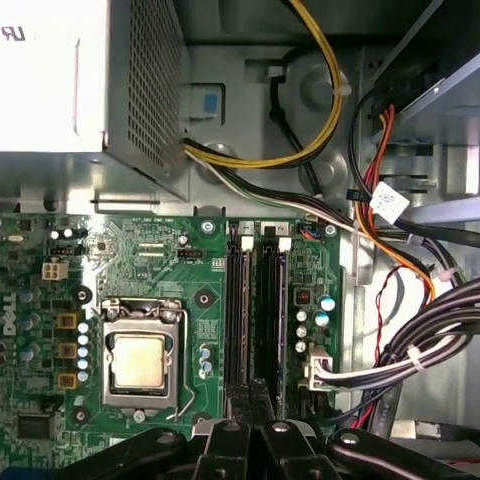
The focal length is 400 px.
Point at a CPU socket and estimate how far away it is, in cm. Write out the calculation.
Pixel: (140, 330)
Opposite edges: (140, 408), (144, 299)
Apparent size = sqrt((144 - 140)**2 + (408 - 299)**2) = 109 px
True size ~ 6.5 cm
Distance from the camera = focal length * true size / apparent size = 400 * 6.5 / 109 = 23.9 cm
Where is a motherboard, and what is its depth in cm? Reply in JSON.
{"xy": [93, 330], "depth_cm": 24.0}
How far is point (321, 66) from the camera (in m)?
0.243
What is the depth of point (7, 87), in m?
0.098
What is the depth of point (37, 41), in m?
0.097
